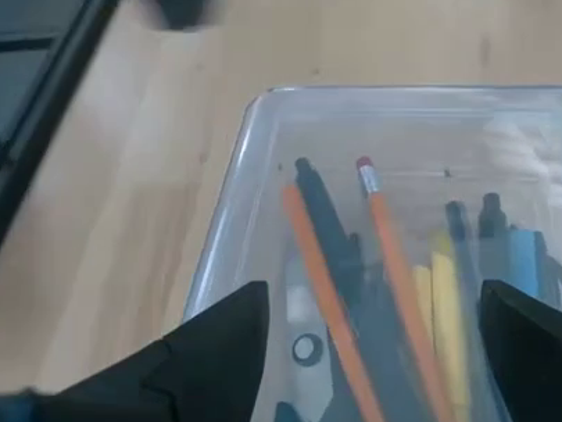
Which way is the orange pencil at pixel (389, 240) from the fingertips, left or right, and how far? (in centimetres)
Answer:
right 0.7
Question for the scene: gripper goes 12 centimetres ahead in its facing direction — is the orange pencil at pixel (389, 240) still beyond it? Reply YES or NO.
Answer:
NO
